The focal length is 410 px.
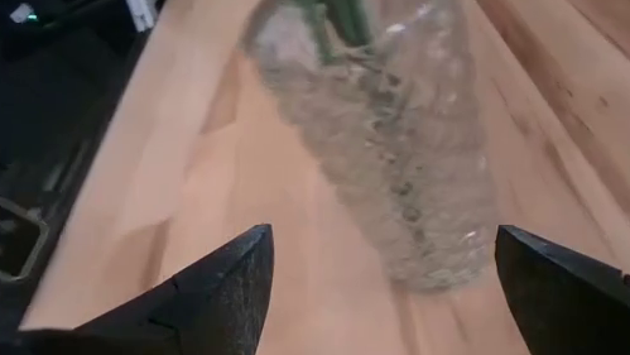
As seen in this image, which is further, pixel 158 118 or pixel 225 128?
pixel 158 118

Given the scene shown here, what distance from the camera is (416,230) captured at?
0.133 metres

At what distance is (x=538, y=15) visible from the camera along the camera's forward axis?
0.231 metres

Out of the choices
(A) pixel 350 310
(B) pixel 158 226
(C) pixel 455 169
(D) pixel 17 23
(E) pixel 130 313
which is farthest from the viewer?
(D) pixel 17 23

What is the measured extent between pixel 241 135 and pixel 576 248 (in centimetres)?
20.9

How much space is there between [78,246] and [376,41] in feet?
0.875

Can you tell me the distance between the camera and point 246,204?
23.8cm

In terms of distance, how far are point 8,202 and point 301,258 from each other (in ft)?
0.679

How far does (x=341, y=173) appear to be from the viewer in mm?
120

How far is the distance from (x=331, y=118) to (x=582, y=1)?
213 mm

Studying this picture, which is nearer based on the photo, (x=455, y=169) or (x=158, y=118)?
(x=455, y=169)

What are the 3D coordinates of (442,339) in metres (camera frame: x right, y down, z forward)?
(0.047, 0.060, 0.147)

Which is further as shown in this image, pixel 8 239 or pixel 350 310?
pixel 8 239

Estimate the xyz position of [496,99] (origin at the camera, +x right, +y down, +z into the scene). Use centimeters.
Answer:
(9.6, -4.1, 20.6)

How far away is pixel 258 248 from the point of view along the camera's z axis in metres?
0.093

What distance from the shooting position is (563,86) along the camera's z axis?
0.630 feet

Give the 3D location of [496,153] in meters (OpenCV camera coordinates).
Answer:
(0.086, -0.011, 0.186)

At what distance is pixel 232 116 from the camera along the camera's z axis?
303 mm

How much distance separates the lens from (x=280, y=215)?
221 millimetres

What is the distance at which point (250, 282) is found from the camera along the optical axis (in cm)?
8.8

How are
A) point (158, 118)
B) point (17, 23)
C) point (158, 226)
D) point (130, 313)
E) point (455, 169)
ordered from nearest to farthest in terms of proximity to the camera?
point (130, 313) < point (455, 169) < point (158, 226) < point (158, 118) < point (17, 23)

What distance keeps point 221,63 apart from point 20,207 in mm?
182

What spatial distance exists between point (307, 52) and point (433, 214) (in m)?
0.067
